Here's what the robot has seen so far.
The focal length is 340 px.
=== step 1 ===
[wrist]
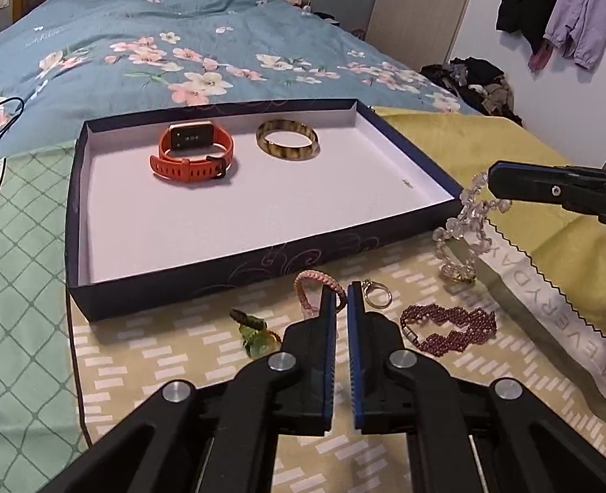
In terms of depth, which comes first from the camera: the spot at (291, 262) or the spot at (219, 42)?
The spot at (291, 262).
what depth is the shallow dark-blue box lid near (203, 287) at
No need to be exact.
Around 7 inches.
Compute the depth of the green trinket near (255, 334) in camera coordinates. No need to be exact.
Around 7 inches.
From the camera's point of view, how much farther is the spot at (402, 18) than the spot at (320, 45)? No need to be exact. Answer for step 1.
Around 39 inches.
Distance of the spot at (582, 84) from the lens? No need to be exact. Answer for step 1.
Around 41 inches.
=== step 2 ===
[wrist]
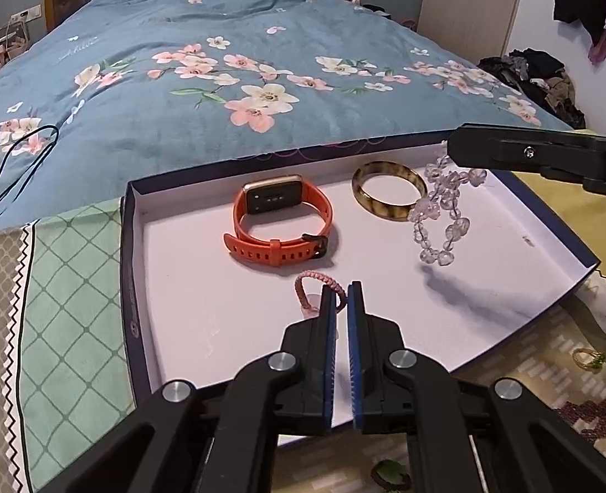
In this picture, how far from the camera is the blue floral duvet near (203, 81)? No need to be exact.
Around 19 inches.
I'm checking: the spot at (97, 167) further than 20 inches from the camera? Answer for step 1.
No.
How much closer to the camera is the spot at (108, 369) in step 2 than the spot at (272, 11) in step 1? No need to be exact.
45 inches.
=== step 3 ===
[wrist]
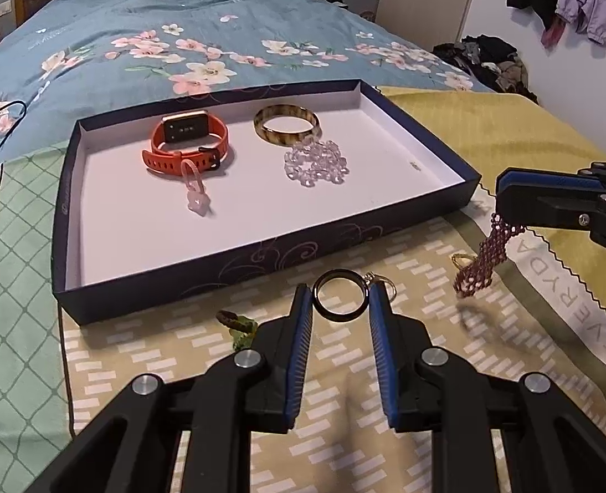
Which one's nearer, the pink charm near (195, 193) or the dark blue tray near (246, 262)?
The dark blue tray.
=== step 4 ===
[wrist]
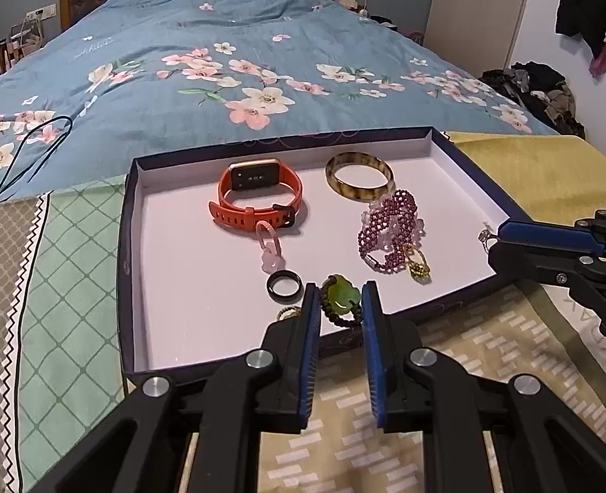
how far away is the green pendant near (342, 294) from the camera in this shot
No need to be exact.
Around 5 inches.
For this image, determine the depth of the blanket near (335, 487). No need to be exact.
Around 5 inches.
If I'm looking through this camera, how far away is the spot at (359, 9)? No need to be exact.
Around 76 inches.
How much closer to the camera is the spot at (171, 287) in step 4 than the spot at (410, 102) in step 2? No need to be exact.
14 inches.
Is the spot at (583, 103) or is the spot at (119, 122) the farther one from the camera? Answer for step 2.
The spot at (583, 103).
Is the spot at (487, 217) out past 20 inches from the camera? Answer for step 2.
No.
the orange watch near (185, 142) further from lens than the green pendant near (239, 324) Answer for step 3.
Yes.
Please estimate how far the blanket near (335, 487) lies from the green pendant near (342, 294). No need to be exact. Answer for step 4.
Around 4 inches.
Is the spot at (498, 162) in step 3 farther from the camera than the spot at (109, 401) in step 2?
Yes.
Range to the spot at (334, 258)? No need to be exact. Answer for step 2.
Around 9 inches.
